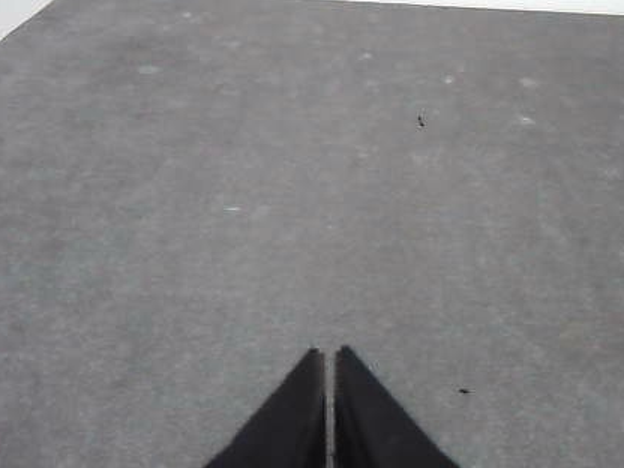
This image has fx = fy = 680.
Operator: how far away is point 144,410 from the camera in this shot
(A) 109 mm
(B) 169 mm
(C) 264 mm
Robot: C
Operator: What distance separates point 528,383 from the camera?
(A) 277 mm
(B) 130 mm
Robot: A
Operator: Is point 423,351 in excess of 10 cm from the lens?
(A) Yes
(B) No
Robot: A
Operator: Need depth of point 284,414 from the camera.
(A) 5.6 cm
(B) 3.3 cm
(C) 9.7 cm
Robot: C
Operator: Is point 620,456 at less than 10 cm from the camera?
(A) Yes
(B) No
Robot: B
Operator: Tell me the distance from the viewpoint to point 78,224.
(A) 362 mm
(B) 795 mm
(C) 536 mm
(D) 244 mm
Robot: A
